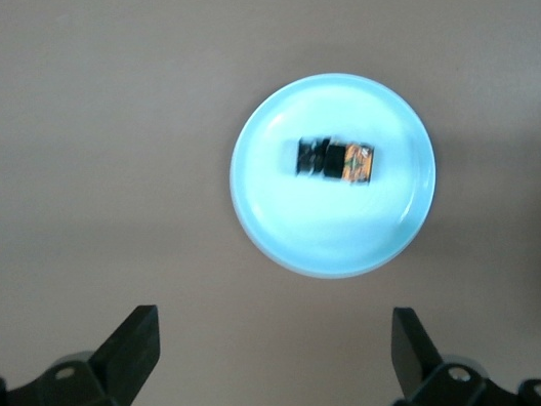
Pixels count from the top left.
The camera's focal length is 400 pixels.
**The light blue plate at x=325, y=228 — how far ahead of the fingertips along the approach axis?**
8.6 inches

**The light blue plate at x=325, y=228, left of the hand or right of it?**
Right

